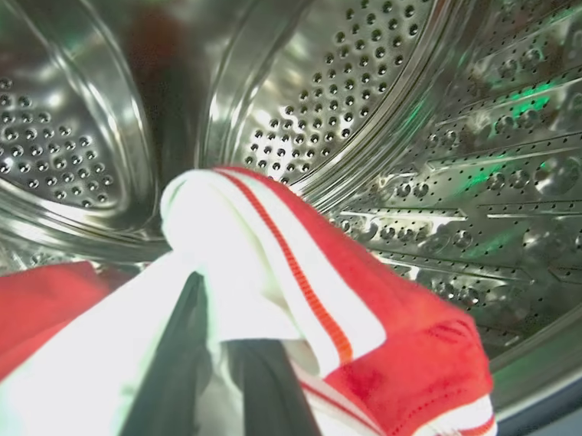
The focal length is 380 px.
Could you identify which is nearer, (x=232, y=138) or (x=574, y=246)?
(x=574, y=246)

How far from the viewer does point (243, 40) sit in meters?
0.265

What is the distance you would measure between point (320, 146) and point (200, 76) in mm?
142

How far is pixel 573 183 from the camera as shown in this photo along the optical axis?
0.259 m

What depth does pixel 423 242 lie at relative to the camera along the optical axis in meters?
0.324

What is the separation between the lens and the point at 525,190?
0.282 m

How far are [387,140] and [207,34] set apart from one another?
0.623 ft

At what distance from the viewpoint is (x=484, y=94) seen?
1.015 feet

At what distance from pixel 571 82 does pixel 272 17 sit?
0.200m

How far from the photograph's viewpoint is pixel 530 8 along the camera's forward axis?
0.918 feet

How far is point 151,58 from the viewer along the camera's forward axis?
25.7 cm

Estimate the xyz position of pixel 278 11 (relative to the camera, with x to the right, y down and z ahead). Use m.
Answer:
(-0.009, -0.143, 0.257)

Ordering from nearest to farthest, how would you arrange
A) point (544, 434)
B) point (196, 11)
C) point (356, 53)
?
point (544, 434) → point (196, 11) → point (356, 53)

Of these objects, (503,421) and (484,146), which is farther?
(484,146)

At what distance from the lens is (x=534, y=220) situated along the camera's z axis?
274mm

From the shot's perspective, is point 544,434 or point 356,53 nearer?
point 544,434

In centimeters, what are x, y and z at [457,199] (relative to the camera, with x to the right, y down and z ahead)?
(12.8, -1.5, 31.5)

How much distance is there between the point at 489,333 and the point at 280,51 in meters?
0.245

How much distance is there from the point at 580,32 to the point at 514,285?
16.8 cm

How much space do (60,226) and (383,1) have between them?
34.9 cm

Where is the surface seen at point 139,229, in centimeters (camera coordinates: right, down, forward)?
(-16.0, 1.3, 37.8)

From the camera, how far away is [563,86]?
10.57 inches

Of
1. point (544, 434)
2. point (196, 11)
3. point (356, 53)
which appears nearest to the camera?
point (544, 434)
